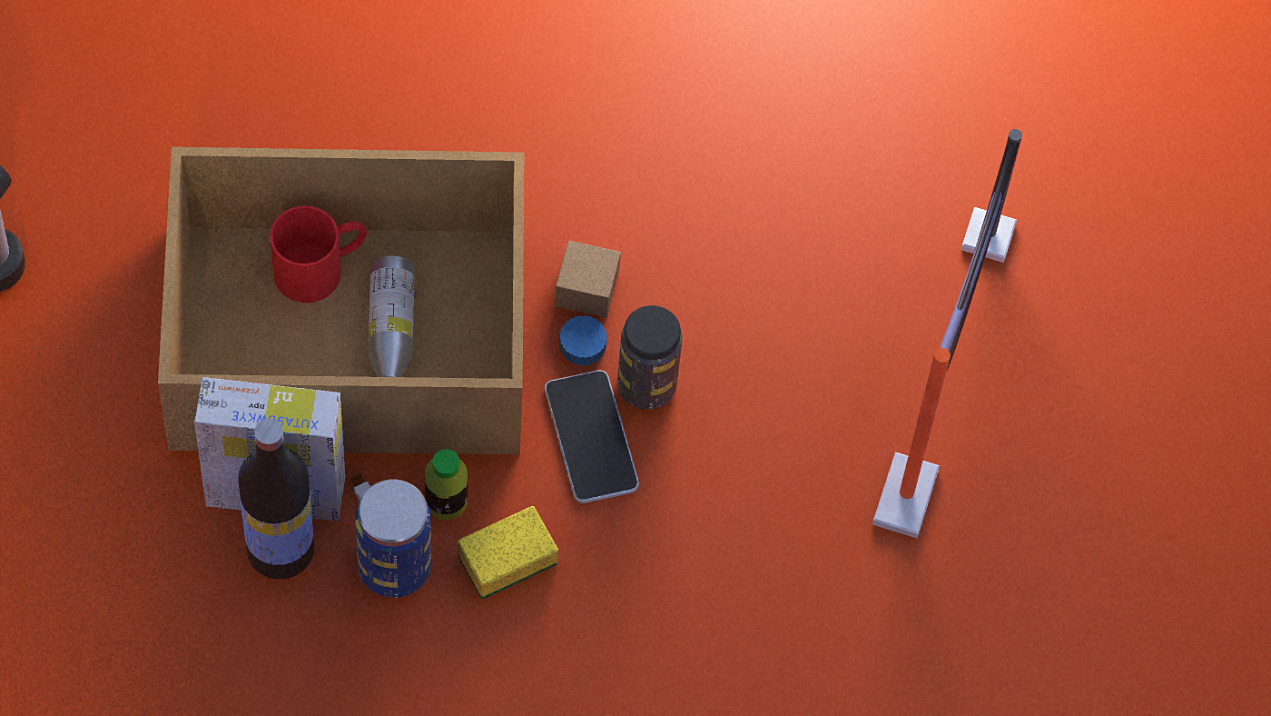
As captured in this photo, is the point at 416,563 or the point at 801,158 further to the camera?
the point at 801,158

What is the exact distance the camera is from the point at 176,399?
410.7 centimetres

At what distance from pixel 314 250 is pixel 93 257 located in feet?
0.85

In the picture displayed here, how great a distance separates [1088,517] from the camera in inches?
166.73

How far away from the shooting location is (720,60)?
4.49 metres

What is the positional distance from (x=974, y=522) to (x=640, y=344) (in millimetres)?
437

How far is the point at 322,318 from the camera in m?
4.30

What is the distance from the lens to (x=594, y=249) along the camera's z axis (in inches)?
169.63

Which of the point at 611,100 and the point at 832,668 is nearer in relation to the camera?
the point at 832,668

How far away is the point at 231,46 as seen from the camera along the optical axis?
14.666ft

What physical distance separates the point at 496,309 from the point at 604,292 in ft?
0.44

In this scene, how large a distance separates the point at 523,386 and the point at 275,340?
0.958ft

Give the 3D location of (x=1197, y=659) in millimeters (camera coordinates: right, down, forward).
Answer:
(631, 338, 4161)

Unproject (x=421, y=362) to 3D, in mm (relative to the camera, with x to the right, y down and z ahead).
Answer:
(-247, 5, 4285)

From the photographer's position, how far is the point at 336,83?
4454mm

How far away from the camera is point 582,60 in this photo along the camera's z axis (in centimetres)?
448.3
